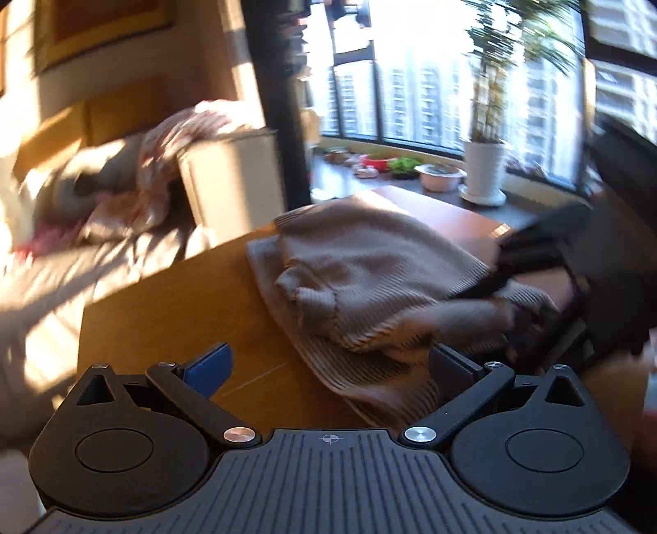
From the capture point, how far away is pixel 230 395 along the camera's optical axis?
0.218 meters

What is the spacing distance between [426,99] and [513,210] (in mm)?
1300

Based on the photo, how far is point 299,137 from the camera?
1326 mm

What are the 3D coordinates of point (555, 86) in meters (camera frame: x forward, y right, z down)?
(1.305, 1.467, -1.198)

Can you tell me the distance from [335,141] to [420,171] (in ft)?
5.272

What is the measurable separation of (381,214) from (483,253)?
0.464 ft

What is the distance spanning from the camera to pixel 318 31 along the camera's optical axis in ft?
8.834

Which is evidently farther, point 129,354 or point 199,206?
point 199,206

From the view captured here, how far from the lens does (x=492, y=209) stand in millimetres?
1724

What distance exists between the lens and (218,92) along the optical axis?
1.026 metres

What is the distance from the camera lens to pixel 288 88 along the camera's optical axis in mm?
1182

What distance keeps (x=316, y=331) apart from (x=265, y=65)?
124.5cm

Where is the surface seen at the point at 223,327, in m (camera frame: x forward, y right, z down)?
(0.290, -0.105, 0.055)

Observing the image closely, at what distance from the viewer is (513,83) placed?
154.0 cm

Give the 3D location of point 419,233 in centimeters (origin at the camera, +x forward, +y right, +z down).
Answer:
(32.5, 9.9, -4.1)

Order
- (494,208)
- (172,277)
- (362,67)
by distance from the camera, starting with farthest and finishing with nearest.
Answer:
(362,67) → (494,208) → (172,277)

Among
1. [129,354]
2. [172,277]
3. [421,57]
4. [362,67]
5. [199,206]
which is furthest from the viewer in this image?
[362,67]

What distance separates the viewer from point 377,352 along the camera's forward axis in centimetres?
22.0

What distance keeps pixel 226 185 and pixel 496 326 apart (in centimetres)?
68.3

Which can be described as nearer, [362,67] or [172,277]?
[172,277]

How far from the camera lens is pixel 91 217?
2.316 feet

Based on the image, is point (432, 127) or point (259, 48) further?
point (432, 127)

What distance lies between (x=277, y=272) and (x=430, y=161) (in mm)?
2453
